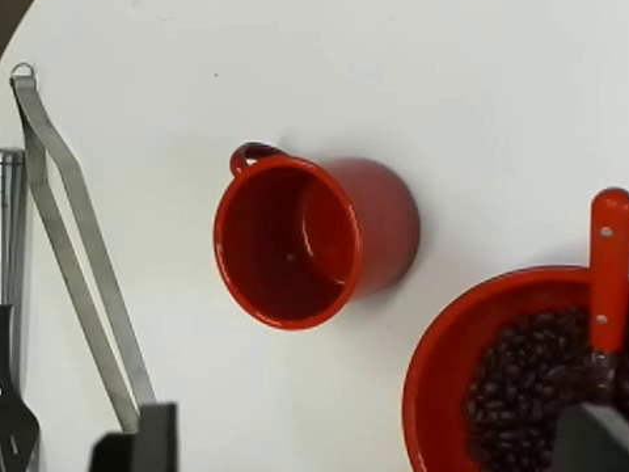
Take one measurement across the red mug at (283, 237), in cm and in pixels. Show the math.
Physical span ≈ 11.2 cm
Edge pixels: (213, 227), (413, 257)
Span in pixels = √((413 - 213)² + (257 - 227)²) = 202 px
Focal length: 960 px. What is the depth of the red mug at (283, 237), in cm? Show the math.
Distance from the camera = focal length × physical span / span in pixels = 960 × 11.2 / 202 = 53.2 cm
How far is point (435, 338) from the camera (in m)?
0.513
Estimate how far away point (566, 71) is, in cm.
47.6
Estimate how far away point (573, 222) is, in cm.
49.0
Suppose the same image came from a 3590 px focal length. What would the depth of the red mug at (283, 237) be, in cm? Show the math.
Distance from the camera = focal length × physical span / span in pixels = 3590 × 11.2 / 202 = 199.0 cm
